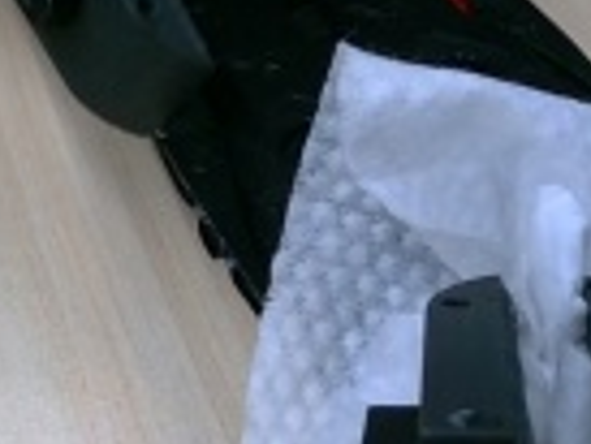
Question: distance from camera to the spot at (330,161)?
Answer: 5.1 in

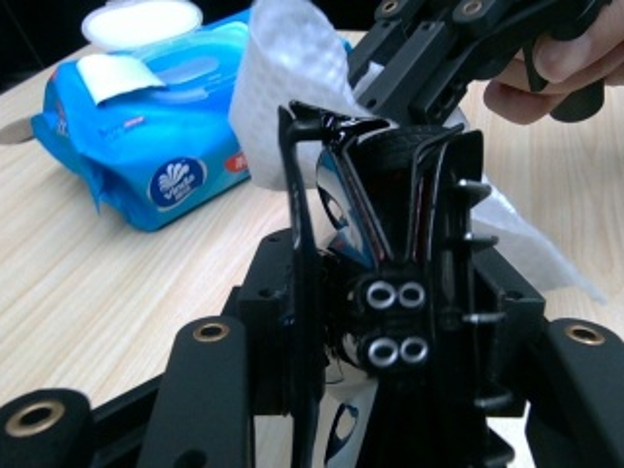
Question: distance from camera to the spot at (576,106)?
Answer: 7.4 in

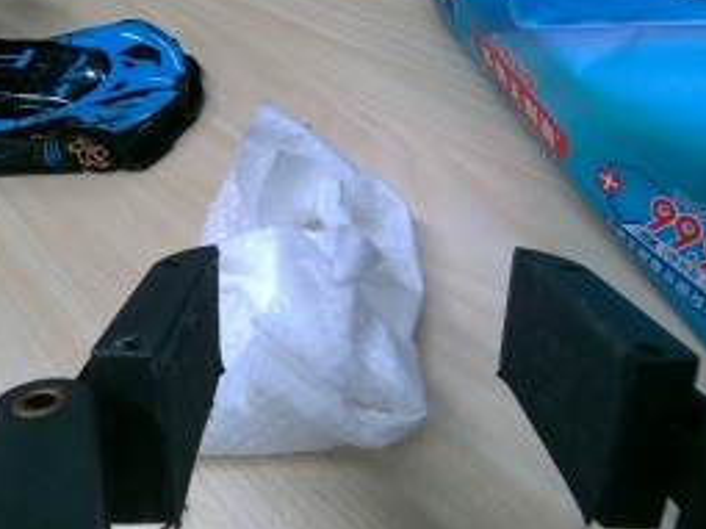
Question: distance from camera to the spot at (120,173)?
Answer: 8.9 in

